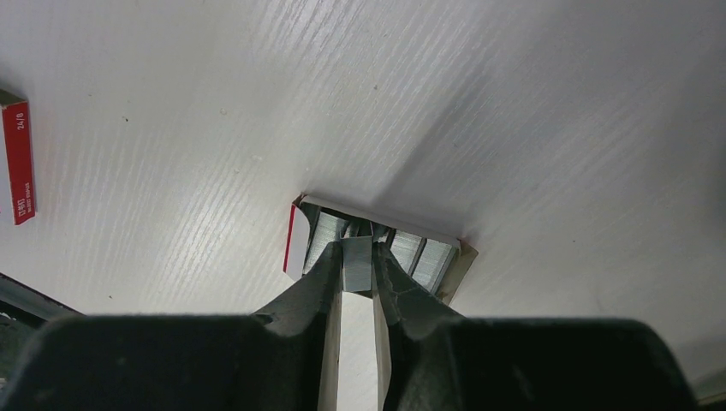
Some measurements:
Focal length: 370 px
With respect to the fingers, the small white-and-red box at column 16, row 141 is located on the left.
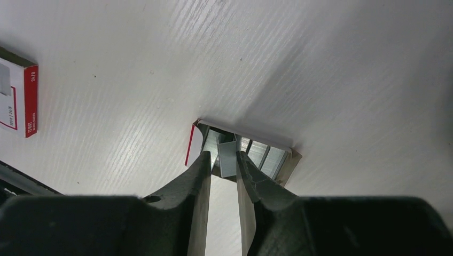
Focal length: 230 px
With respect to the fingers, the small white-and-red box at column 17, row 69 is located on the left.
